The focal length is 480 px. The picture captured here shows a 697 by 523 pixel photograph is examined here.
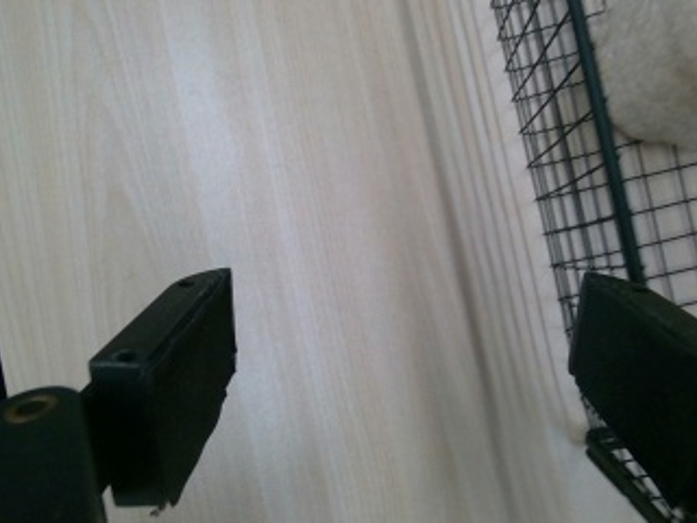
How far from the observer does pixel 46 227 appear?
0.213 m

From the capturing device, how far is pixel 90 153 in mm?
211

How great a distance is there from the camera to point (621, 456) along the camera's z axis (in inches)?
7.17

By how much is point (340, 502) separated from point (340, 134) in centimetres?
15.4

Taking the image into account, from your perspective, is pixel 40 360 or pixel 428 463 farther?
pixel 40 360

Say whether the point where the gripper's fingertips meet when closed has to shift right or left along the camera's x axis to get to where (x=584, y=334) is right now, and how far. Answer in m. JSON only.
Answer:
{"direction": "right", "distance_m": 0.037}

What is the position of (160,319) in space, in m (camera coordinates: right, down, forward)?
(-0.030, 0.009, 0.077)

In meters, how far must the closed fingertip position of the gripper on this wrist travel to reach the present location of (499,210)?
0.095

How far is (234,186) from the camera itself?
0.203 meters

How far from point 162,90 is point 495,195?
5.88 inches

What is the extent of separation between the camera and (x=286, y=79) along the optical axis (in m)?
0.200

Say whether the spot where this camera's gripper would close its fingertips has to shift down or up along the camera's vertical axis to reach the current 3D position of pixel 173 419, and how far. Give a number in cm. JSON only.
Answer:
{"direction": "down", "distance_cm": 1.7}

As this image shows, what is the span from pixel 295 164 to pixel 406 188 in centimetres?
4.8

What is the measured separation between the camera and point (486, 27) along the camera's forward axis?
7.46 inches

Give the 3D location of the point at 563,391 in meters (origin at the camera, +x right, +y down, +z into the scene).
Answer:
(0.085, 0.051, 0.186)

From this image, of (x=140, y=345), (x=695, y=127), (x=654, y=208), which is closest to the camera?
(x=140, y=345)

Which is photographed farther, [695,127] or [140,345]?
[695,127]

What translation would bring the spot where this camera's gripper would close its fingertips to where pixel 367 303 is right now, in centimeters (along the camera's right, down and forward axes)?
(-0.3, 1.1, 8.3)

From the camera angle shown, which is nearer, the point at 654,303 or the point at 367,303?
the point at 654,303

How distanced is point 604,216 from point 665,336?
127 mm

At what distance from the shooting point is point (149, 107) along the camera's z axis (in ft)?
0.681

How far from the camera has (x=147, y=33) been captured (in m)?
0.208

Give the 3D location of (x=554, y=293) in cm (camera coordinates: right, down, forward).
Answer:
(8.2, 1.3, 18.6)

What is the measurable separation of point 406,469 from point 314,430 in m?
0.041

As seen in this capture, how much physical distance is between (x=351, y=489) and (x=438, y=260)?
102 mm

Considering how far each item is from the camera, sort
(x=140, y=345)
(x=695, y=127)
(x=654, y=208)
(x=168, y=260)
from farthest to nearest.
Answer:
(x=168, y=260) > (x=654, y=208) > (x=695, y=127) > (x=140, y=345)

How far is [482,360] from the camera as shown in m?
0.190
